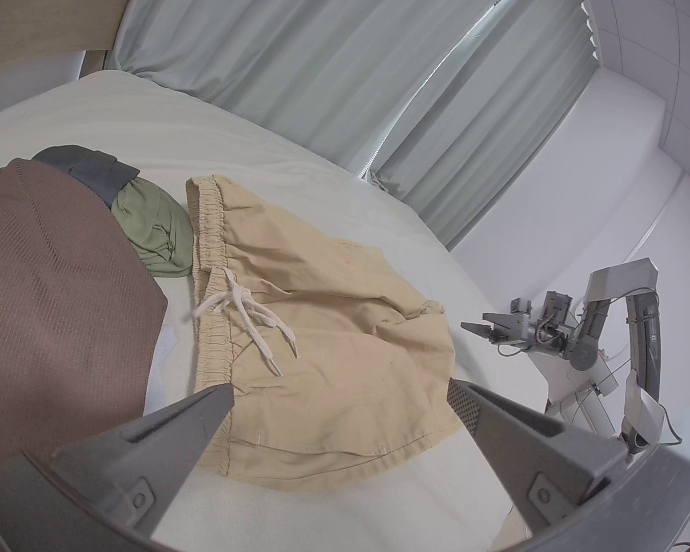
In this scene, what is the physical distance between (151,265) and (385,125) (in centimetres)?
134.6

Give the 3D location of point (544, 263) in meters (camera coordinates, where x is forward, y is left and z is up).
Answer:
(1.667, -1.774, 0.097)

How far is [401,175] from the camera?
1439mm

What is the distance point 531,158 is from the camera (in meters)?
1.620

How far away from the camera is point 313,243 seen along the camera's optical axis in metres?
0.306

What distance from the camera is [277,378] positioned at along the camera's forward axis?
0.661 feet

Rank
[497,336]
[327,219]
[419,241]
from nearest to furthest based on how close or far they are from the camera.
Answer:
[497,336] < [327,219] < [419,241]

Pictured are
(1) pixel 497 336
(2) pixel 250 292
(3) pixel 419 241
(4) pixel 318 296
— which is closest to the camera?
(2) pixel 250 292

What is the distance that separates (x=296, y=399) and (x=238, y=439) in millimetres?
68

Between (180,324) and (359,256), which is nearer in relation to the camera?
(180,324)

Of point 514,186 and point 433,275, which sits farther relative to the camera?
point 514,186

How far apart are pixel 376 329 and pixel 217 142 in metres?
0.594

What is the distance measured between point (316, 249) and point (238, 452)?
0.238m

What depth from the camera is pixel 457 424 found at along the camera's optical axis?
0.302m

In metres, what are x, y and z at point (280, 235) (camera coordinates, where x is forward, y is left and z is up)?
(0.250, 0.072, 0.045)

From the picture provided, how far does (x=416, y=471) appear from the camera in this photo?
0.709 ft

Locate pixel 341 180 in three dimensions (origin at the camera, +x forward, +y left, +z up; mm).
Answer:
(967, 13, 418)

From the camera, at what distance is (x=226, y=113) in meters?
0.772

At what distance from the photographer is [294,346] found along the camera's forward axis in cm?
23.4

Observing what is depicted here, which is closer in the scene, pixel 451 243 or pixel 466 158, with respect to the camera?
pixel 466 158

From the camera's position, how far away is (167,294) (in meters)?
0.196

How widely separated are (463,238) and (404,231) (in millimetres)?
1477

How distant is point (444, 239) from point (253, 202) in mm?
2133
